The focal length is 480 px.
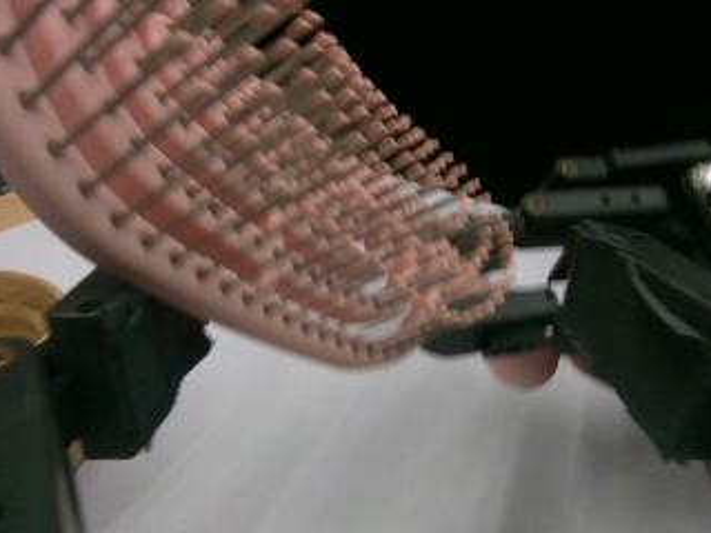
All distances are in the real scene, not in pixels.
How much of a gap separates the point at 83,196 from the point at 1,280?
0.17 meters

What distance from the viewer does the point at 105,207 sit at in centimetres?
7.3

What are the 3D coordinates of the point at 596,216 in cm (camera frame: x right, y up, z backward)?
(8.1, 1.7, -16.2)

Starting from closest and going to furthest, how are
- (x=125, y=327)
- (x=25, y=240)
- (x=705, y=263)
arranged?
(x=125, y=327) → (x=705, y=263) → (x=25, y=240)

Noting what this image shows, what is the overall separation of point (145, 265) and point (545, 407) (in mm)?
268

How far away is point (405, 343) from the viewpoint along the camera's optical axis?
4.59 inches

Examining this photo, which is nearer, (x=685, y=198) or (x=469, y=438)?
(x=685, y=198)

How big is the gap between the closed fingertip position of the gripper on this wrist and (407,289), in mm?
10

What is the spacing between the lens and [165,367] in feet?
0.27

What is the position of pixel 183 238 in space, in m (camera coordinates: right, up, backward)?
(-0.029, 0.005, -0.082)

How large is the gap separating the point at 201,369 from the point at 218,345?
2.2 centimetres

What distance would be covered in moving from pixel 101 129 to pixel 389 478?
0.682 ft

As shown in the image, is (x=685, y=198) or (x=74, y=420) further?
(x=685, y=198)

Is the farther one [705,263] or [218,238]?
[705,263]

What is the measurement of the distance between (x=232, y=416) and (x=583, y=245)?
0.679ft

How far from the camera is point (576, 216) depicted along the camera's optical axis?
6.38 inches

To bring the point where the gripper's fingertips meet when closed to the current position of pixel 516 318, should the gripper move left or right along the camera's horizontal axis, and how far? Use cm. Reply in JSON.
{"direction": "right", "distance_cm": 3.6}

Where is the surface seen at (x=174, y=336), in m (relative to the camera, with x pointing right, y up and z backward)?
(-0.031, -0.012, -0.083)

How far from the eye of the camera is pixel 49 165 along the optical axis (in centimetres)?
6.7

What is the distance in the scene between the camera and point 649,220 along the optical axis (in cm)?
16.3

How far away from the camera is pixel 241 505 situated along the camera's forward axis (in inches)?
8.32

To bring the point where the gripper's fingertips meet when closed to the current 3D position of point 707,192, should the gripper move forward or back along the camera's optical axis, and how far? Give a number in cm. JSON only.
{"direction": "forward", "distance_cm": 4.7}

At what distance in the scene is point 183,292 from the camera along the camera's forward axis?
0.07m

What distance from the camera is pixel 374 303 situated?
116 millimetres

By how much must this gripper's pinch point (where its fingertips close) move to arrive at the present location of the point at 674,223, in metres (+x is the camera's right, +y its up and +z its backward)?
(0.097, 0.017, -0.049)

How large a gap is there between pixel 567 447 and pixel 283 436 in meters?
0.15

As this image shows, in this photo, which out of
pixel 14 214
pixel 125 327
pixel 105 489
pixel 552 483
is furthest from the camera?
pixel 14 214
